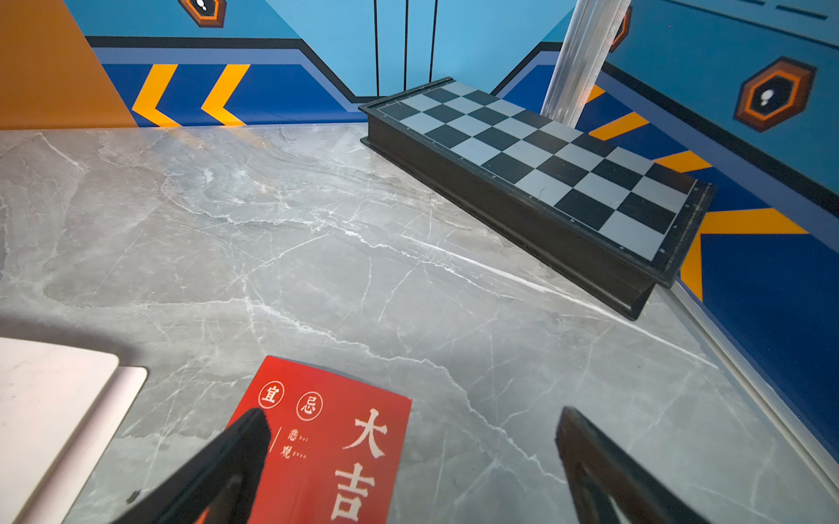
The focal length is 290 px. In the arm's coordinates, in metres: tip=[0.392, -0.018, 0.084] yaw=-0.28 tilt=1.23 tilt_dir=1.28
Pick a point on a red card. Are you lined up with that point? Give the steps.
Red card: pixel (336, 421)
Spot straight below the gripper: (406, 471)
Error right in the image ≈ -0.038 m
Error up in the image ≈ 0.020 m
Image right, in the arm's axes = (cos(yaw), sin(yaw)) = (cos(-0.28), sin(-0.28)) = (0.961, -0.276)
Image up, in the arm's axes = (-sin(yaw), cos(yaw)) = (0.276, 0.961)
Move = error right × image right + error up × image up = -0.038 × (0.961, -0.276) + 0.020 × (0.276, 0.961) = (-0.031, 0.030) m
Target = tip + move = (0.392, -0.018) + (-0.031, 0.030) = (0.361, 0.012) m
Length of the move = √((-0.031)² + 0.030²) = 0.043 m
Lined up (within 0.02 m)? 0.043 ≥ 0.02, so no
